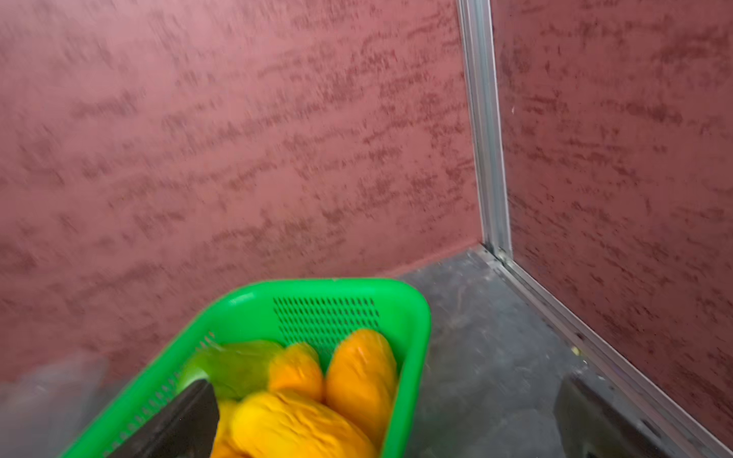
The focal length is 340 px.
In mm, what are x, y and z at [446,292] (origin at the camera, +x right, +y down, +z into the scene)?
(113, 81, 480)

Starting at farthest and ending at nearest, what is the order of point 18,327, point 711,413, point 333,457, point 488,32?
point 18,327 → point 488,32 → point 711,413 → point 333,457

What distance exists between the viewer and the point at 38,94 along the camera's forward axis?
1.265 ft

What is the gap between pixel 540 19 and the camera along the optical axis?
345 mm

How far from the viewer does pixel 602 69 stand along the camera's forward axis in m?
0.291

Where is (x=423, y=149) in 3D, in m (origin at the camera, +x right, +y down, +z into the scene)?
(0.086, -0.112, 0.506)

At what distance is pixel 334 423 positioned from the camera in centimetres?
24.6

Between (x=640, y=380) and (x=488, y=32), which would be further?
(x=488, y=32)

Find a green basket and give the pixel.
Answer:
(410, 330)

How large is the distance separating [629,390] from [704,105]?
0.821ft

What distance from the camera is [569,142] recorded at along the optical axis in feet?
1.185

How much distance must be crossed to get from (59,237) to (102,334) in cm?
14.3

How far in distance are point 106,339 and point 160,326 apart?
7.0 cm

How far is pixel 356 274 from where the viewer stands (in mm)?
558

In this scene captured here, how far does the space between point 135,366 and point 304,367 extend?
1.145 feet

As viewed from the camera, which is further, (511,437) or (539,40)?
(539,40)

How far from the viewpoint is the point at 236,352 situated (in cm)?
37.3

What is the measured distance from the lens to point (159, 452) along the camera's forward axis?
79mm
